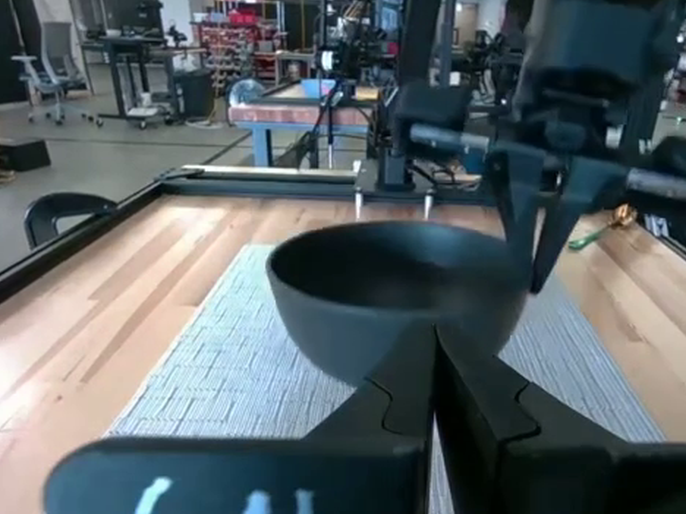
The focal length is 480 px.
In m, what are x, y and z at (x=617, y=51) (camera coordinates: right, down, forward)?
(0.127, -0.095, 0.206)

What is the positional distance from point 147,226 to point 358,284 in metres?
0.45

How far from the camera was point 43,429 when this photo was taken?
328mm

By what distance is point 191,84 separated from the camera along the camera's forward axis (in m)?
4.84

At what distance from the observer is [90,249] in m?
0.59

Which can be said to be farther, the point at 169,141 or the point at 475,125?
the point at 169,141

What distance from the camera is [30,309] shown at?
46.8 centimetres

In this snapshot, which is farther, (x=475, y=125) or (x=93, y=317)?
(x=93, y=317)

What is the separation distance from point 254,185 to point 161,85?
477.9 centimetres

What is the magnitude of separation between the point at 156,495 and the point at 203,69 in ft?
17.21

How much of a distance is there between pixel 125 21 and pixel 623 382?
5.34m

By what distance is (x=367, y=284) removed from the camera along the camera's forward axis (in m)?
0.31

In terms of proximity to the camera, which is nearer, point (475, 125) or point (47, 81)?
point (475, 125)

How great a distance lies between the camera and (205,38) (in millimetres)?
4686

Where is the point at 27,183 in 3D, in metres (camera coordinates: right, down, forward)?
(-2.308, -0.538, 3.760)

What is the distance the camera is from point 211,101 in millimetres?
4939

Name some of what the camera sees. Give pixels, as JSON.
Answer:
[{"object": "bowl", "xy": [393, 290]}]

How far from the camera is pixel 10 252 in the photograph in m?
2.68
